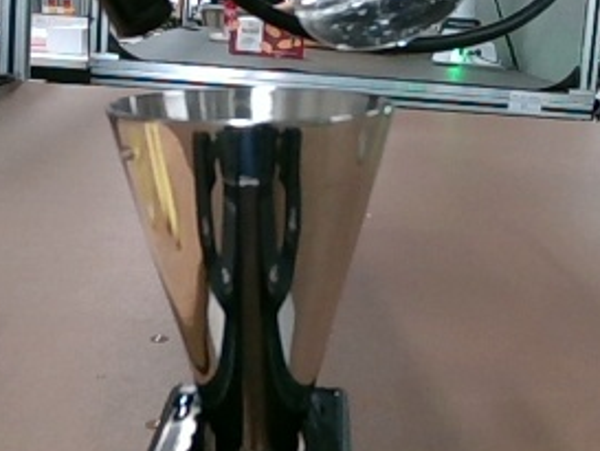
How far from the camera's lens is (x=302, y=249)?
5.10 inches

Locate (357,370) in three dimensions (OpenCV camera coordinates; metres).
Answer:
(0.026, 0.064, 0.394)

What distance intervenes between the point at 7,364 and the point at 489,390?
0.209 meters

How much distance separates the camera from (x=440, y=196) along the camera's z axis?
2.532 feet

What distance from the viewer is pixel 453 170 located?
90.2 cm

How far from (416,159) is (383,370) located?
0.575 m

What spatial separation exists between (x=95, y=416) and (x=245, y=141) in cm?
24.0

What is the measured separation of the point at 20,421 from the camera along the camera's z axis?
1.077ft

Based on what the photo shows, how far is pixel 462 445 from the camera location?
33.7cm

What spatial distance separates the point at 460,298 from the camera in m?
0.503

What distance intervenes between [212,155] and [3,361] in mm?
286

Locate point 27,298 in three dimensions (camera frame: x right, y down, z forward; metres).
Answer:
(-0.141, 0.036, 0.450)

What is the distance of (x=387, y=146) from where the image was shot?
3.343 feet

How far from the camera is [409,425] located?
35.0 centimetres

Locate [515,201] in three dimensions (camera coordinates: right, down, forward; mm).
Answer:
(196, -23, 775)

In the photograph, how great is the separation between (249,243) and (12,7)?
52.66 inches

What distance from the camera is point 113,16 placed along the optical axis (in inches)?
8.96

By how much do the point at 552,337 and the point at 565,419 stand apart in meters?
0.093
